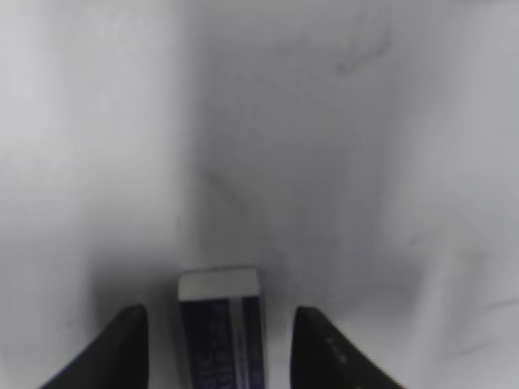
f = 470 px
<question>How far are the tips of the gripper jaws from the blue-sleeved eraser at (225, 347)? In meters, please.</question>
<answer>0.004 m</answer>
